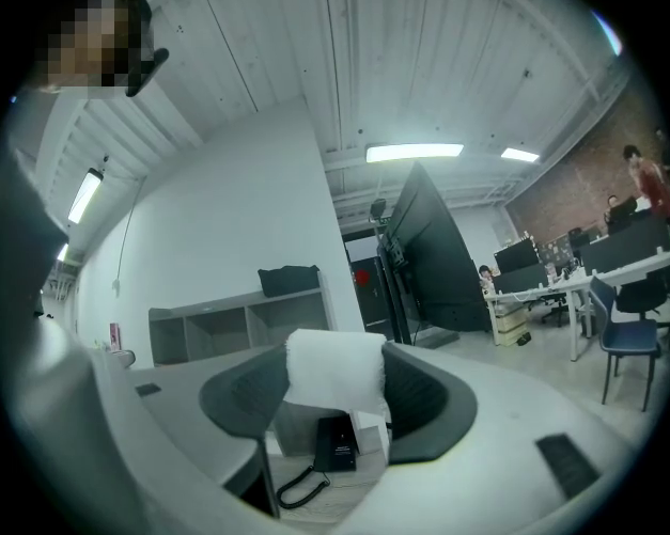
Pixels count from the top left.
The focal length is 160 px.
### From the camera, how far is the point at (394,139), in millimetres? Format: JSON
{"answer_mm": 1560}

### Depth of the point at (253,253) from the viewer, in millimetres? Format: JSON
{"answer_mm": 648}

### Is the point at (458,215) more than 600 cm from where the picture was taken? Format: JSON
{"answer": false}

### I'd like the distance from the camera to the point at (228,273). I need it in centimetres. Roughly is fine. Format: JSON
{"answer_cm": 64}

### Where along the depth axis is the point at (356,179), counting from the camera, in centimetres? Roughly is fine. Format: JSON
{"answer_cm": 210}

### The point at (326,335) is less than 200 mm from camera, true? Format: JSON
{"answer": true}

